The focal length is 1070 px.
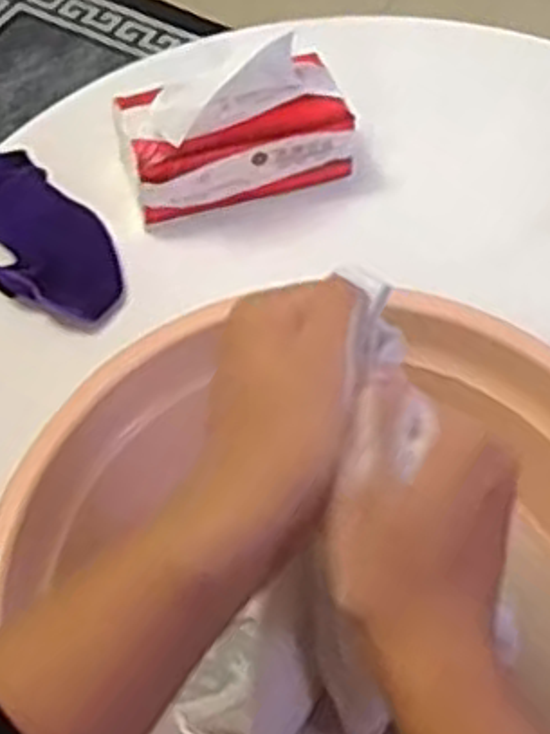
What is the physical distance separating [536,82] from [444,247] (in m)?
0.20

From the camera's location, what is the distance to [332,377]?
424 mm

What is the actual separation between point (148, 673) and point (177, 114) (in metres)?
0.47

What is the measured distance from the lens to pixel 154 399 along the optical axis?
0.65 metres

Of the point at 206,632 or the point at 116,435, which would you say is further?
the point at 116,435

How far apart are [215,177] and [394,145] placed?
0.552 ft

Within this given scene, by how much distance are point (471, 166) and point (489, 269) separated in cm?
9.5

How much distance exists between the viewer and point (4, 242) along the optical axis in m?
0.82

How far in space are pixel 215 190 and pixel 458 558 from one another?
1.564 feet

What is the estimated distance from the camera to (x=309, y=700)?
58.3 centimetres

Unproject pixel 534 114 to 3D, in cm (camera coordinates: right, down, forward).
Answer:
(22.7, -22.0, 91.4)

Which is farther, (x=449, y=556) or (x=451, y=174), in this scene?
(x=451, y=174)

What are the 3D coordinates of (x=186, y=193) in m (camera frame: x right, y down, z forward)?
(-0.068, -0.133, 0.818)

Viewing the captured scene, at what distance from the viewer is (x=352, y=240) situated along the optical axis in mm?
867

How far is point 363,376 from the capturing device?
0.44 meters

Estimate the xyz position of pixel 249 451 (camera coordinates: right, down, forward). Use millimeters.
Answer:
(-9, 31, 416)

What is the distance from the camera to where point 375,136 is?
88.8 centimetres

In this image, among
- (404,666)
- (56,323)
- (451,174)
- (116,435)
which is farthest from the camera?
(451,174)

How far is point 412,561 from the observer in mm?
412

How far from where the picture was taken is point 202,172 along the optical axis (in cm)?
81.1

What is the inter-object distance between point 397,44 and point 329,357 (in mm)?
587

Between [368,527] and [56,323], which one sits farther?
[56,323]

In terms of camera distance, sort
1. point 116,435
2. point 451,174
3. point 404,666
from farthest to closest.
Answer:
point 451,174
point 116,435
point 404,666
